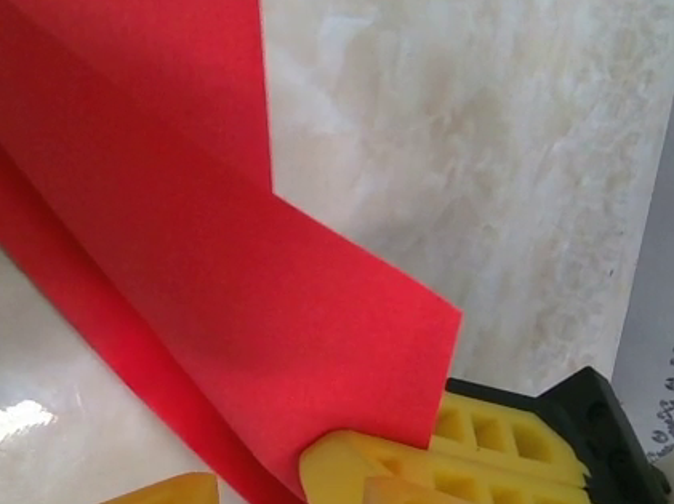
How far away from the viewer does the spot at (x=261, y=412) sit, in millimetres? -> about 121 mm
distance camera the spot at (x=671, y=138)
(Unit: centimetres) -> about 61.0 cm
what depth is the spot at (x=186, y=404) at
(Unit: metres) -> about 0.134 m
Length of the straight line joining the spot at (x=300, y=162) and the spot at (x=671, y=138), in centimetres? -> about 56.1 cm
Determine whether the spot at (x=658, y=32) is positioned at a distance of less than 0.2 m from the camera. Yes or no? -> no
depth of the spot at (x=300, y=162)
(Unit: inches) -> about 6.1 in
